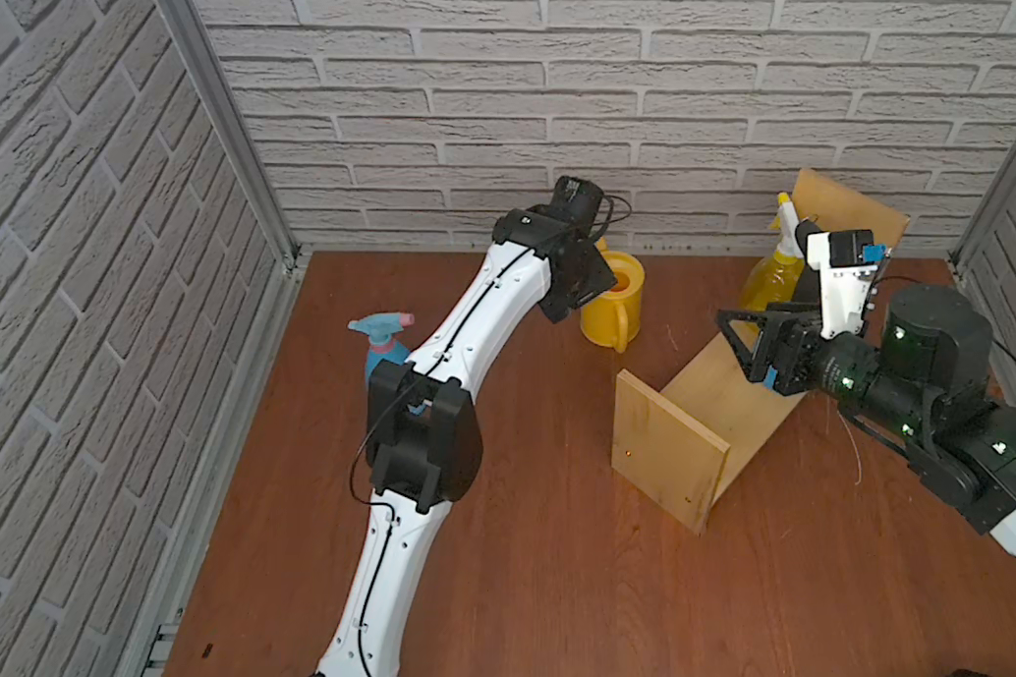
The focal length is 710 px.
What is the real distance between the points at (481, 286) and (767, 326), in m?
0.274
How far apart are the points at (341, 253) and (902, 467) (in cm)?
95.0
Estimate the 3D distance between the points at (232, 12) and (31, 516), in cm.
65.3
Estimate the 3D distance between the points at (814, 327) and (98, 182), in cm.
77.2
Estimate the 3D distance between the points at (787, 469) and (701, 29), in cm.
61.0
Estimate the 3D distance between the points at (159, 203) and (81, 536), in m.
0.405
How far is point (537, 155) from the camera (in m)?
1.117
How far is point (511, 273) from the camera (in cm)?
70.4
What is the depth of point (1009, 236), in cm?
115.3
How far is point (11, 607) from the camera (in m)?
0.680
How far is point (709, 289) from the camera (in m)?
1.190
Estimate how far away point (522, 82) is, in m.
1.021
